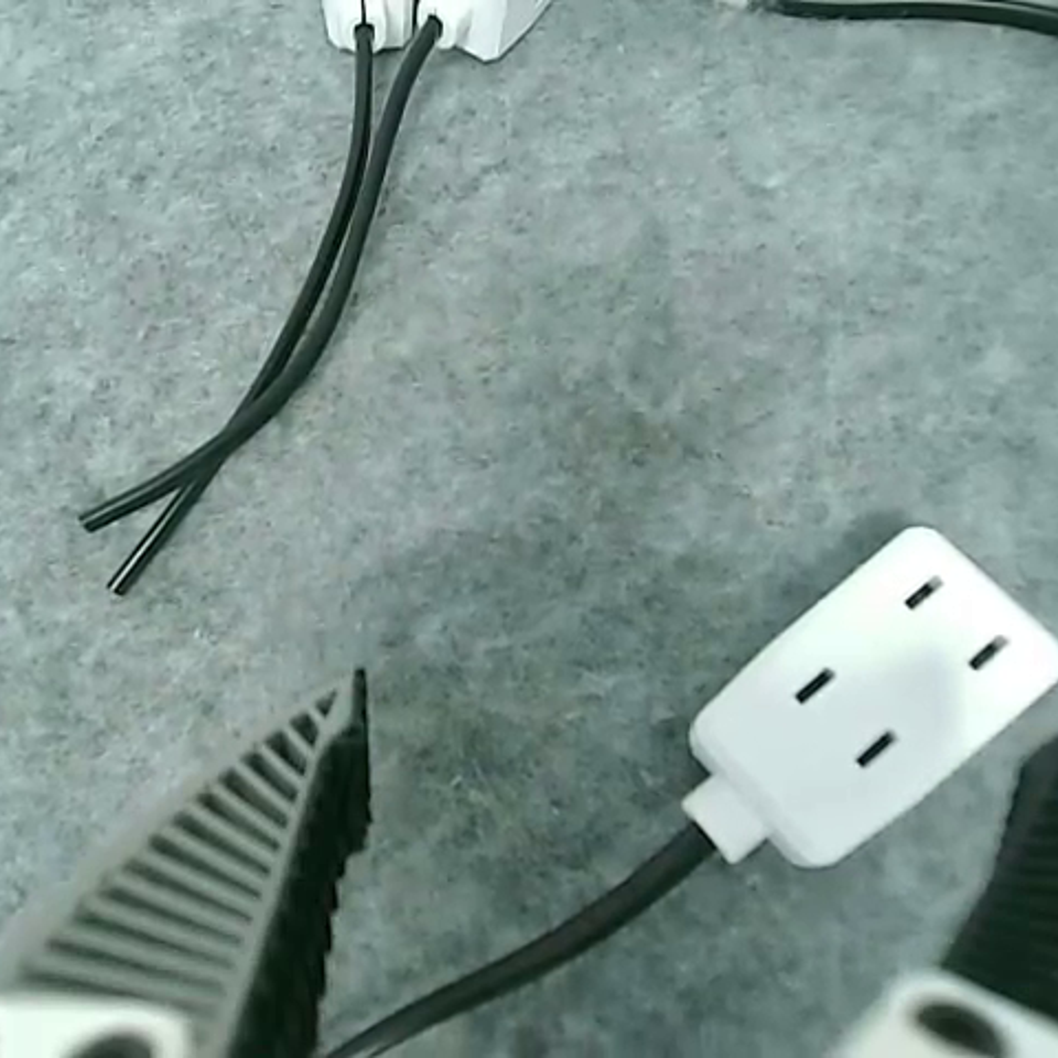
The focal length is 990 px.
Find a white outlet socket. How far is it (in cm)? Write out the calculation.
Pixel: (878, 691)
Edges: (744, 808), (1000, 589)
Span in pixels = √((1000 - 744)² + (808 - 589)²) = 337 px
Actual span ≈ 5.0 cm
Distance from the camera = focal length × actual span / span in pixels = 990 × 5.0 / 337 = 14.7 cm
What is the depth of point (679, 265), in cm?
19.9
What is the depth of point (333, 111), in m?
0.23
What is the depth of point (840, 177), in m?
0.20
